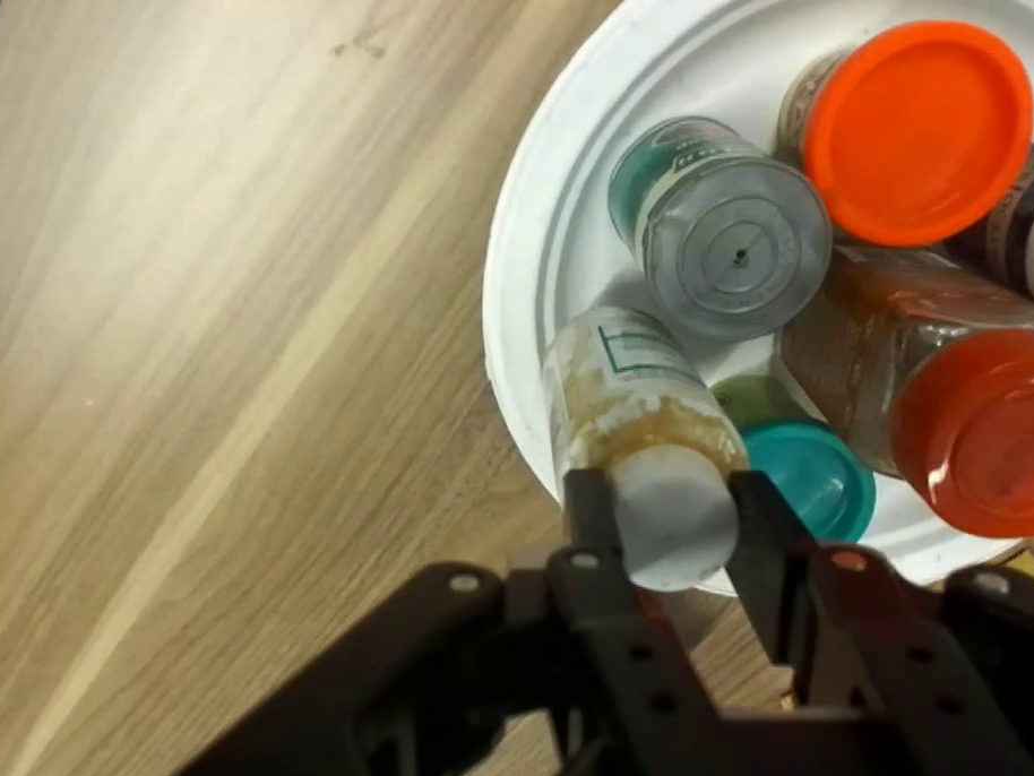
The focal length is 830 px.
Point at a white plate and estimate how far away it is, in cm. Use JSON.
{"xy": [679, 58], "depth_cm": 22.6}
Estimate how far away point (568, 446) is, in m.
0.18
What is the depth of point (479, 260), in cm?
26.5
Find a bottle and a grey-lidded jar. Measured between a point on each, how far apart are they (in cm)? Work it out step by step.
Bottle: at (946, 377), depth ≈ 17.1 cm
Grey-lidded jar: at (720, 213), depth ≈ 19.0 cm
Offset in the image plane ≈ 5.7 cm
Depth offset = 19.0 − 17.1 = 1.9 cm
Straight-line distance = √(offset in the image plane² + depth offset²) = √(5.7² + 1.9²) = 6.0 cm
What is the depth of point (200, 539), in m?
0.31
